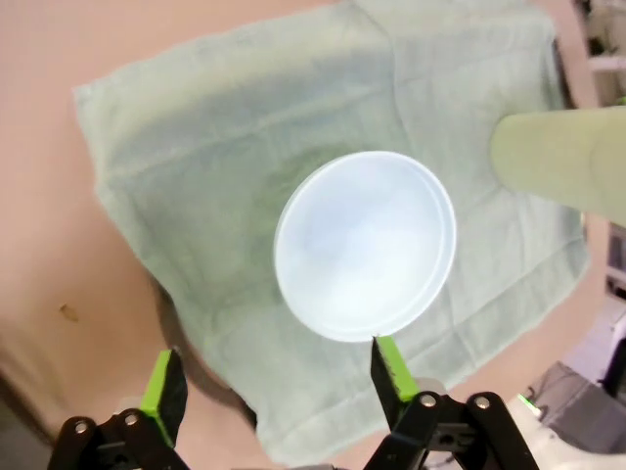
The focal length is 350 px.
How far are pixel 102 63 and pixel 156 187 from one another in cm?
9.3

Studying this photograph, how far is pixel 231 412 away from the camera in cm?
27.1

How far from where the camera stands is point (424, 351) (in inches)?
11.57

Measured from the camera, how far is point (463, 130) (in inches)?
9.84

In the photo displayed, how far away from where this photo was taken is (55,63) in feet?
0.550

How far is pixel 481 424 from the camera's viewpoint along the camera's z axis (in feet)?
0.253

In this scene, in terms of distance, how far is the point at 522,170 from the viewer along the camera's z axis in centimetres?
23.3

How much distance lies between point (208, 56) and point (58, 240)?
0.511ft

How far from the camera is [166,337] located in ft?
0.659

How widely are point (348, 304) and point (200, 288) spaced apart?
0.094m

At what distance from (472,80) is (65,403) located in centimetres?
42.4

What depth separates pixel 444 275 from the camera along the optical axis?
216 millimetres

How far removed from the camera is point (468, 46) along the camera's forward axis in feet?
0.726

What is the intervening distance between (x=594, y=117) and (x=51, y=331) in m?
0.405

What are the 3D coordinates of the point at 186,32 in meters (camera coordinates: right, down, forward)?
(-0.075, -0.132, 0.189)

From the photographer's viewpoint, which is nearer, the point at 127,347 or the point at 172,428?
the point at 172,428

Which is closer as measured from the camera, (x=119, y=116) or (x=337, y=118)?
(x=119, y=116)

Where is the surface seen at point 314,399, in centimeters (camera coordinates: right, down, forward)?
(0.7, 12.5, 26.6)

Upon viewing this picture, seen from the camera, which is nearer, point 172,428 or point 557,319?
point 172,428

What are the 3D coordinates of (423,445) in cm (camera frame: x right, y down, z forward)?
(3.1, 5.3, 7.9)

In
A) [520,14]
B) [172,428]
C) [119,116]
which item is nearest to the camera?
[172,428]

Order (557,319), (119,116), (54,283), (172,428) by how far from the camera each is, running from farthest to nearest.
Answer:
(557,319) → (54,283) → (119,116) → (172,428)

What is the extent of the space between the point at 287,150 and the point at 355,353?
165 mm
